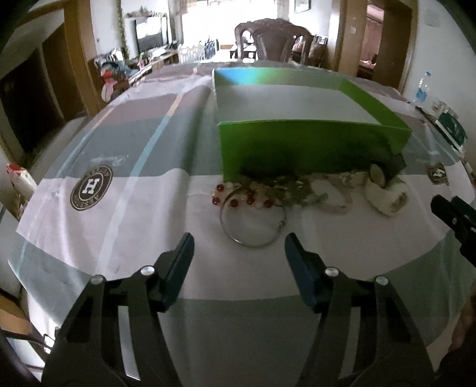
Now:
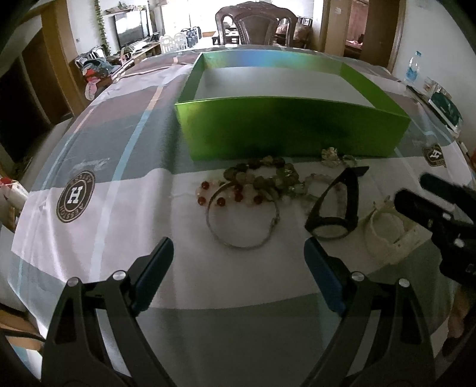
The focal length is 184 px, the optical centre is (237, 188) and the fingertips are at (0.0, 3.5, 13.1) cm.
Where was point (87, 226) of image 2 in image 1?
[101, 215]
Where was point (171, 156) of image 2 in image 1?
[189, 159]
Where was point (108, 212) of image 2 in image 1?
[124, 204]
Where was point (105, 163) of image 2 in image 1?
[124, 160]
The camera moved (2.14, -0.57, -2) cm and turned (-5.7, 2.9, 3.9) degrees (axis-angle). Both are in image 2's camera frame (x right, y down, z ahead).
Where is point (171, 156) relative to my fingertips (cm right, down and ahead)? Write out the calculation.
Same point in image 1: (189, 159)
Lens distortion: too large to triangulate
Estimated depth ≈ 19.4 cm
Right of the camera ≈ -7.4 cm
Down from the camera ≈ -3.6 cm
From the fingertips = (right, down, depth) - fingertips = (-7.4, -3.6, 19.4) - (0.0, 3.5, 13.1) = (-7.4, -7.1, 6.3) cm
Is that point where the fingertips would close? no
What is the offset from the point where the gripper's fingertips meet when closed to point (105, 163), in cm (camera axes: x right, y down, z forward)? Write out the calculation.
Same point in image 1: (124, 160)
Lens distortion: too large to triangulate
Estimated depth ≈ 19.8 cm
Right of the camera ≈ -17.8 cm
Down from the camera ≈ -3.4 cm
From the fingertips = (right, down, depth) - fingertips = (-17.8, -3.4, 19.8) - (0.0, 3.5, 13.1) = (-17.8, -6.9, 6.7) cm
Is that point where the fingertips would close? no
